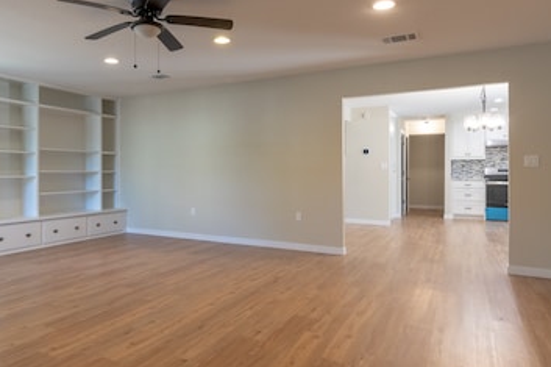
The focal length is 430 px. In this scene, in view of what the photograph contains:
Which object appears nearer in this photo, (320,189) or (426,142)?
(320,189)

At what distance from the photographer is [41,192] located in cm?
632

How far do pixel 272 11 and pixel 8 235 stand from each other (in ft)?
15.1

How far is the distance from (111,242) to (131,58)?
3.02 metres

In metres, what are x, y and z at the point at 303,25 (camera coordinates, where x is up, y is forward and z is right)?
(1.44, 3.99, 0.23)

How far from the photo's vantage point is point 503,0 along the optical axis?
361 cm

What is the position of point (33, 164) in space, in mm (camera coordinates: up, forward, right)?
(281, 5996, -3620)

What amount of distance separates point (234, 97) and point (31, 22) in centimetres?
338

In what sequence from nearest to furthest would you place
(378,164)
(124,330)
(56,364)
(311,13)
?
1. (56,364)
2. (124,330)
3. (311,13)
4. (378,164)

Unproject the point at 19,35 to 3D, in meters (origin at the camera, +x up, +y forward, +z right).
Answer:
(1.45, 3.92, -2.50)

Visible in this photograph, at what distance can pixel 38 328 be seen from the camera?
2892 mm

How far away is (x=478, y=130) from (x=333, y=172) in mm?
5760

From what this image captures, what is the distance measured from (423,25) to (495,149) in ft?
25.8

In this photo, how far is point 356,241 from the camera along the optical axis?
701 centimetres

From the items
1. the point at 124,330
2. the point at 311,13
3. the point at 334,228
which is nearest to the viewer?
the point at 124,330

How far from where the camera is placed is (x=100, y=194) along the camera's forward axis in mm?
7189

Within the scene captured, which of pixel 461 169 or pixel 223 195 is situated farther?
pixel 461 169

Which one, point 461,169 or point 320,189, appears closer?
point 320,189

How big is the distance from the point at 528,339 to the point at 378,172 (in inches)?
244

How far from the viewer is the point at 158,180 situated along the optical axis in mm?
7322

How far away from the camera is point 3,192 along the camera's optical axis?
5.87 meters

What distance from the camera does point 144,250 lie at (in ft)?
19.4

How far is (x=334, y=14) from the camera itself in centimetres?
375
